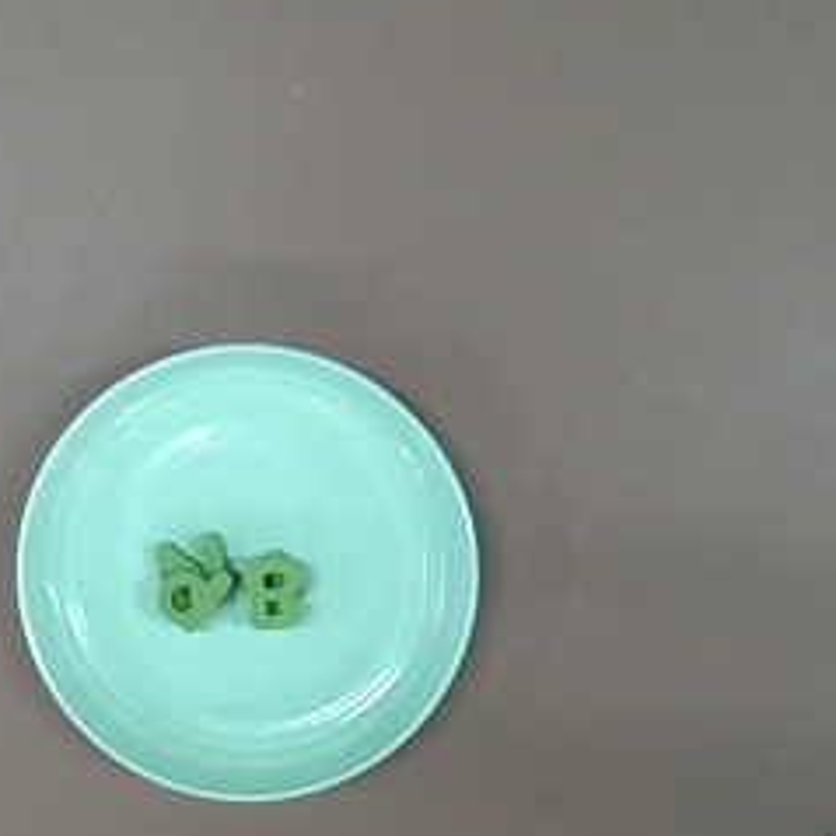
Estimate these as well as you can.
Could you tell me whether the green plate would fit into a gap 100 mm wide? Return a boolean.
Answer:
false
